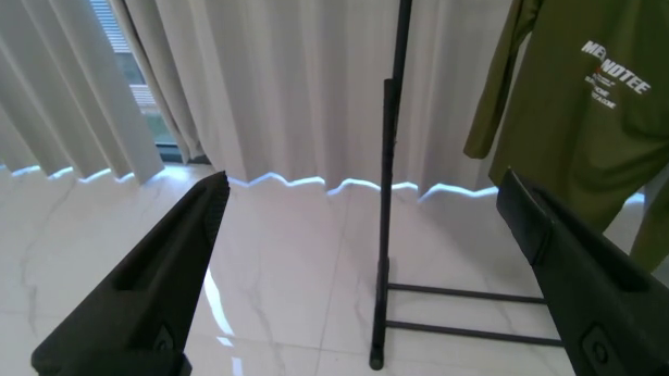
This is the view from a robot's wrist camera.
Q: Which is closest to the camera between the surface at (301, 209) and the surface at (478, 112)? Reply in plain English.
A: the surface at (478, 112)
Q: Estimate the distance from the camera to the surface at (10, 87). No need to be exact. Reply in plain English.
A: That's 153 cm.
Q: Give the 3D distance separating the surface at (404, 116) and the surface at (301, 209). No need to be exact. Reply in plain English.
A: Best guess: 58 cm.
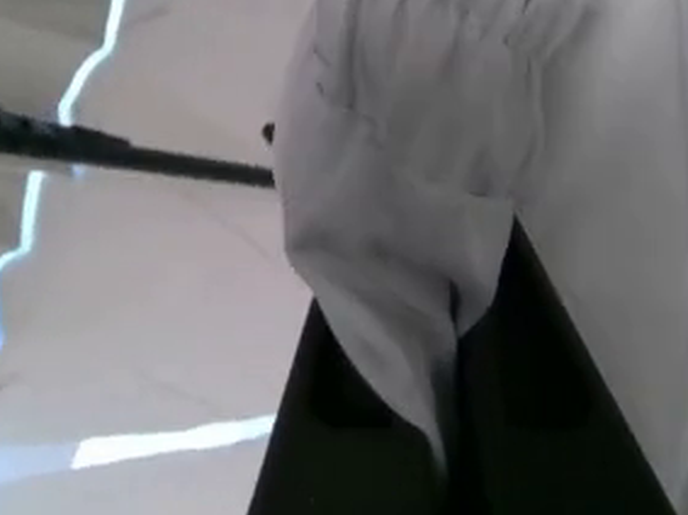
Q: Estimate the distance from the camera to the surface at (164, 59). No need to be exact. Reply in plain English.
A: That's 139 cm.
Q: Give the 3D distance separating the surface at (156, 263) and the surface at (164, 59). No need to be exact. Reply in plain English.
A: Best guess: 36 cm.
